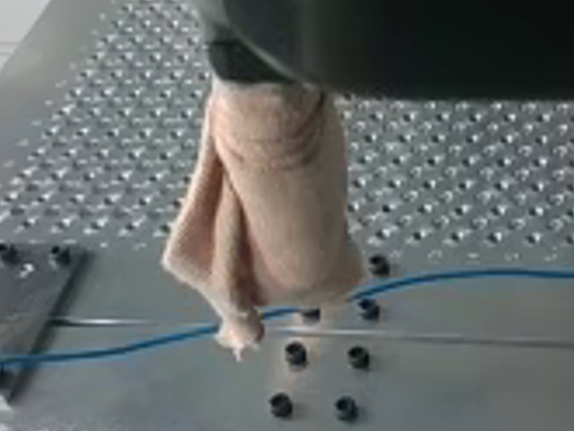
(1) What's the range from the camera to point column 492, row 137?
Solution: Roughly 59.9 cm
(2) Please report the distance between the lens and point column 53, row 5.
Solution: Roughly 78.6 cm
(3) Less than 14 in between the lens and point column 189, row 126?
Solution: No
